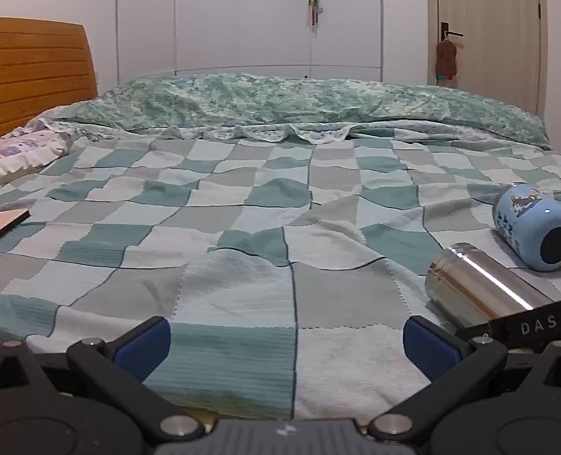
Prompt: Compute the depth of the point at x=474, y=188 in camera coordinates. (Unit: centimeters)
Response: 59.5 centimeters

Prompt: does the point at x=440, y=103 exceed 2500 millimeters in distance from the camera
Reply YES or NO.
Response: NO

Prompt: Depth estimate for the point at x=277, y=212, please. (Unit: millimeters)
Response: 520 millimeters

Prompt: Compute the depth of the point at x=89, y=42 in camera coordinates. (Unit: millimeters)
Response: 1833 millimeters

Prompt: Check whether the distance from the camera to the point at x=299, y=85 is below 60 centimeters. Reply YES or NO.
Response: NO

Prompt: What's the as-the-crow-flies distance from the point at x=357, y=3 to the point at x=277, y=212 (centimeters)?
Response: 203.0 centimeters

